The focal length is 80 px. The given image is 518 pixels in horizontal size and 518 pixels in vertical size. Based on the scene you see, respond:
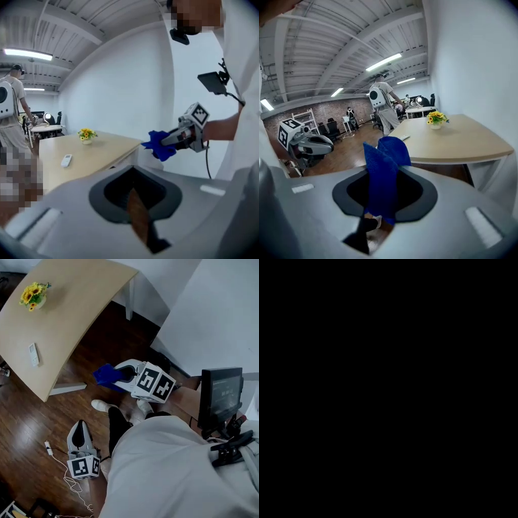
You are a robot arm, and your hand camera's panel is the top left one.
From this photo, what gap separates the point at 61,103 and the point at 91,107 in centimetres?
270.0

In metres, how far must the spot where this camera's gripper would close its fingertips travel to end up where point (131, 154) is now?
0.996

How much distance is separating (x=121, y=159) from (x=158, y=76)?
0.960 m

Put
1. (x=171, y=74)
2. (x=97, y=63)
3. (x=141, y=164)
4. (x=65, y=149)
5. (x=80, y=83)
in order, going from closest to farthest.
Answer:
(x=65, y=149), (x=171, y=74), (x=141, y=164), (x=97, y=63), (x=80, y=83)

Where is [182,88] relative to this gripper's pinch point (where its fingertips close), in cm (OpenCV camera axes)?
(46.1, -40.8, 43.7)

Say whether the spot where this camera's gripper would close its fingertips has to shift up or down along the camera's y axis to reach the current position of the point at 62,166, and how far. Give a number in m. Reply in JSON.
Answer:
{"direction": "down", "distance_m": 0.184}

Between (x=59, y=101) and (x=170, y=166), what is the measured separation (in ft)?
16.423

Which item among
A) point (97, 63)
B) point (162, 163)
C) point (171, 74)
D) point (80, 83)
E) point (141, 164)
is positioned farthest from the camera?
point (80, 83)

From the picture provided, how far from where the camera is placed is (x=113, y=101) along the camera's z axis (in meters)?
1.144

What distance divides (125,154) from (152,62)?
3.632ft

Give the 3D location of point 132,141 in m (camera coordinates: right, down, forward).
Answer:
(0.035, 0.149, 0.944)

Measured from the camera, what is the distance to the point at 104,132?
1331 millimetres

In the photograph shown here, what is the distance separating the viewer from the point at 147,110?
2.927ft

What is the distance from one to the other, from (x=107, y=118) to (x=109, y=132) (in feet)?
0.776

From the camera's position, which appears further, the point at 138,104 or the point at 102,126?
the point at 102,126

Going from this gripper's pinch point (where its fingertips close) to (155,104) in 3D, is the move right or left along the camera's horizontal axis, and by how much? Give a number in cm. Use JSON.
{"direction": "right", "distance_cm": 30.2}

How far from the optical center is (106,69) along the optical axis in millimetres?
1141

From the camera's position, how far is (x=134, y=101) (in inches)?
37.94

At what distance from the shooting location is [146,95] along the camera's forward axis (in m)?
0.866

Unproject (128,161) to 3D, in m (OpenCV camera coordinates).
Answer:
(-0.010, 0.488, 1.107)

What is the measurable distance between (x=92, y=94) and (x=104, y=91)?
1.284 feet

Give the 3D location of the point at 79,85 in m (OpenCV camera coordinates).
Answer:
(-1.385, -1.211, 1.696)

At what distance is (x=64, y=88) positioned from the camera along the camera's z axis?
8.056 feet

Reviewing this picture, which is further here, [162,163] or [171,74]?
[162,163]

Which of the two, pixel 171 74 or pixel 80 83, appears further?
pixel 80 83

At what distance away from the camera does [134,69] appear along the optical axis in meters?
0.884

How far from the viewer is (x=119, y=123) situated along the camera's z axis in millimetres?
1138
